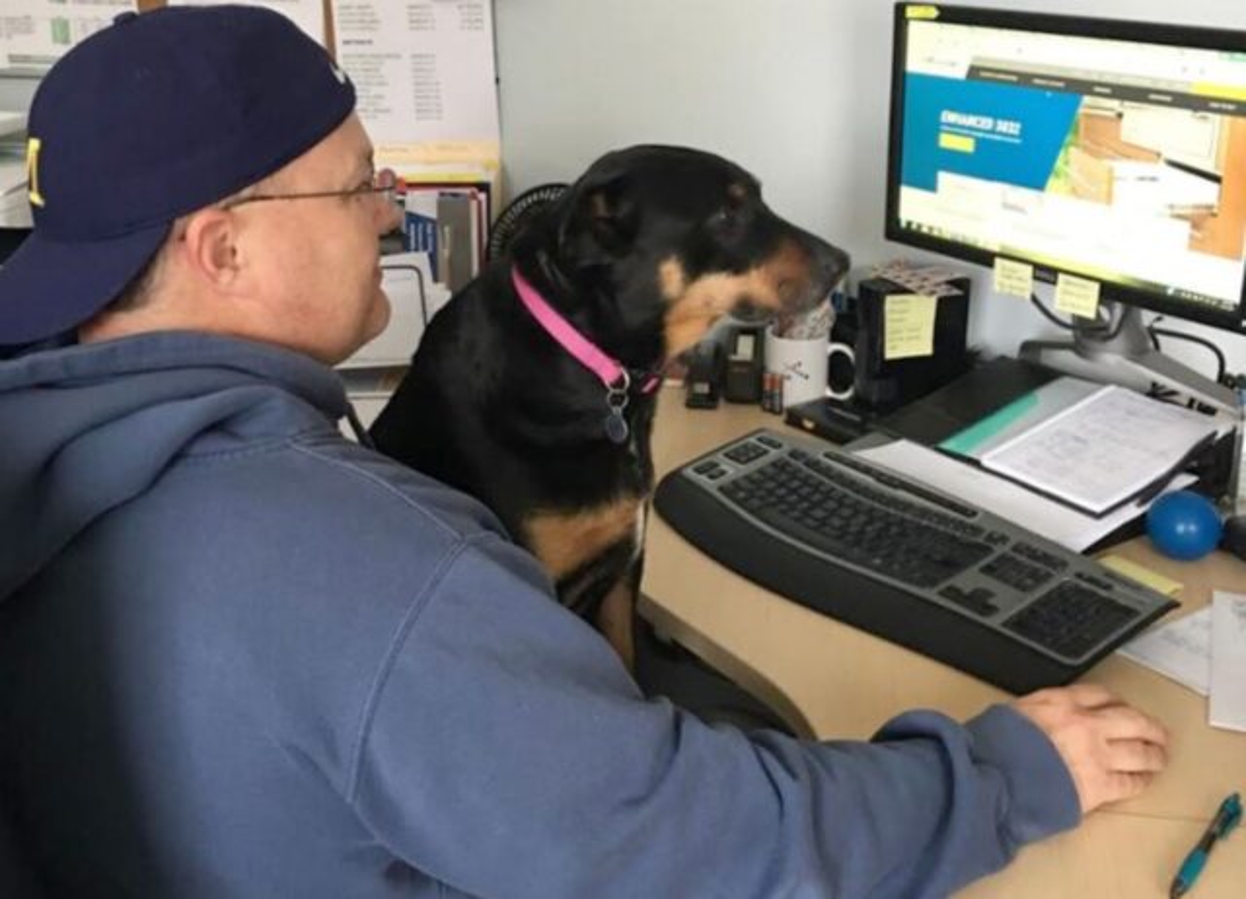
### The notepad near (1102, 448) is it farther from camera than the eyeglasses?
Yep

### Work out how far the ergonomic black keyboard near (904, 559) is from the eyeglasses near (365, 189).
0.58 m

### Which is nearest the camera out of the spot at (224, 141) and the white coffee mug near (805, 366)?
The spot at (224, 141)

### Identify the one closer to the camera: the spot at (916, 419) or the spot at (289, 246).
The spot at (289, 246)

### Depth estimate for the ergonomic black keyboard, please.
1.76 m

### Estimate how far from the lens the monitor stand is.
1.99 m

### How far from the camera would you say the spot at (1215, 600) is?
1.74 m

### Measure the straight-line distance from the white coffee mug near (805, 366) to the monitor stand near (1126, 359).
0.31 m

